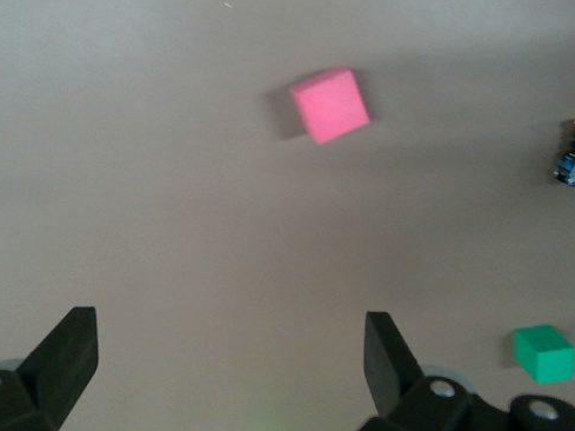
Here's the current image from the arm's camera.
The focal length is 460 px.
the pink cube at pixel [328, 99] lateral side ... Right.
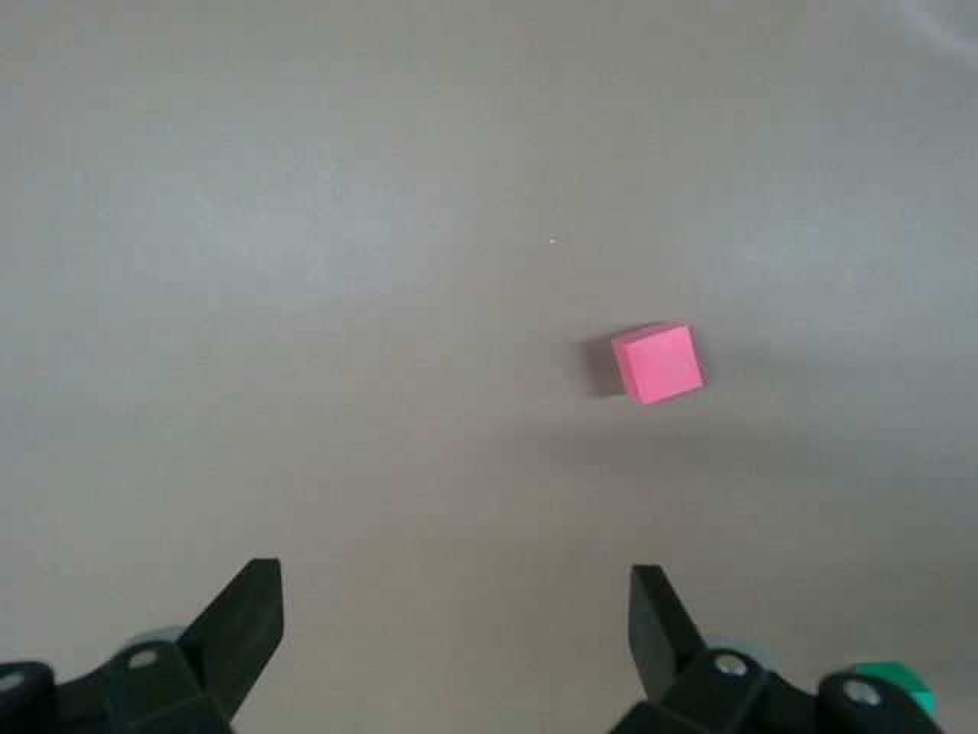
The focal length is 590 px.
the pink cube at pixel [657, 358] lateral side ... Right.
